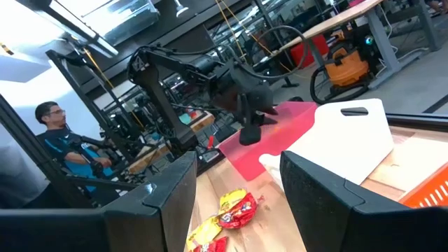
Operator: Which has the lower depth value, the red packet at [234, 220] or the orange bin at [428, 195]?
Options: the orange bin | the red packet
Robot: the orange bin
Operator: what length is the red packet at [234, 220]
Options: 1 cm | 7 cm | 2 cm | 4 cm
Robot: 7 cm
Operator: How much is the distance from the orange bin at [428, 195] to the red packet at [234, 220]?
Options: 74 cm | 28 cm | 46 cm | 120 cm
Robot: 28 cm
